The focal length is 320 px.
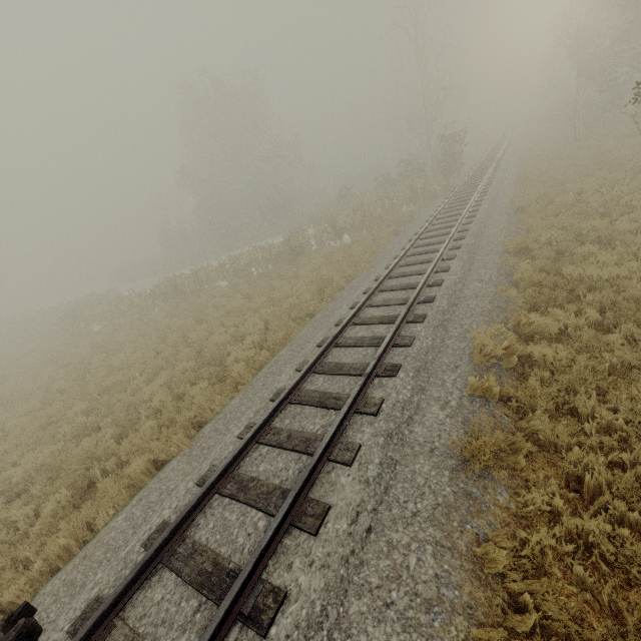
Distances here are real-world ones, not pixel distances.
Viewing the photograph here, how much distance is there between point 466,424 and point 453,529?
162 cm

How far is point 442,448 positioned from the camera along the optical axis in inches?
183

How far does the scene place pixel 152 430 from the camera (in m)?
7.99

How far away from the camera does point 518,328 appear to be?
6.91 meters

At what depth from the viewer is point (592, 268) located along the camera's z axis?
7.92 metres

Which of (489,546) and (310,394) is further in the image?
(310,394)

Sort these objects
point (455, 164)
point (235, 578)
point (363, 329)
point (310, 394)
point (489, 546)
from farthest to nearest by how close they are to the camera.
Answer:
point (455, 164) > point (363, 329) > point (310, 394) > point (235, 578) > point (489, 546)

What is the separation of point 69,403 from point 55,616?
8486 mm

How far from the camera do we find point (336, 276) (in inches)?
514

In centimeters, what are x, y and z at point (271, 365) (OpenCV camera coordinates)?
(-131, 121, 867)

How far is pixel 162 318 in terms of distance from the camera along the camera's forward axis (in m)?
18.4

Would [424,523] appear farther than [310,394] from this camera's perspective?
No

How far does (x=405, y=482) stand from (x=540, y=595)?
1.67 metres

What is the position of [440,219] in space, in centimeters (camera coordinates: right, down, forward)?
(599, -503, 1603)

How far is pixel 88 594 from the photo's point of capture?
4316 millimetres

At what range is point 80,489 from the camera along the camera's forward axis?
7.13 metres

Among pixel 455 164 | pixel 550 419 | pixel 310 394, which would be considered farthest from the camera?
pixel 455 164

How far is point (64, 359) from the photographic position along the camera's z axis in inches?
649

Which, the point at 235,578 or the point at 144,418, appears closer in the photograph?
the point at 235,578

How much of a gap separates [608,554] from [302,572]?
121 inches

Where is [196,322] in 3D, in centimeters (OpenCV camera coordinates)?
(-572, 7, 1482)
